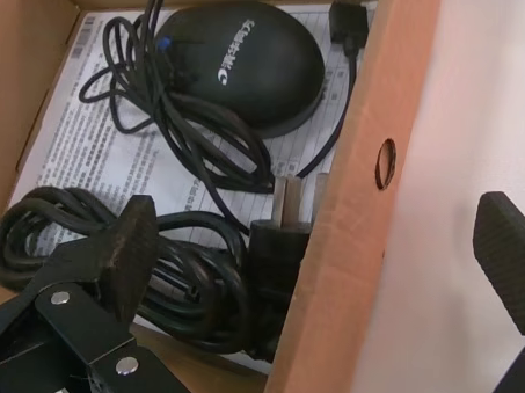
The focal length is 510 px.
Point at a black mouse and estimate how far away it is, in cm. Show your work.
Pixel: (246, 57)
Edges: (218, 103), (271, 5)
Size in the image = √((271 - 218)² + (103 - 5)²) = 111 px
Real size ≈ 4.5 cm
Distance from the camera = focal length × real size / size in the image = 510 × 4.5 / 111 = 20.7 cm
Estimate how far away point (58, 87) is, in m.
0.293
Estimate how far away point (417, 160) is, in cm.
19.0
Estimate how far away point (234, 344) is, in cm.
17.8
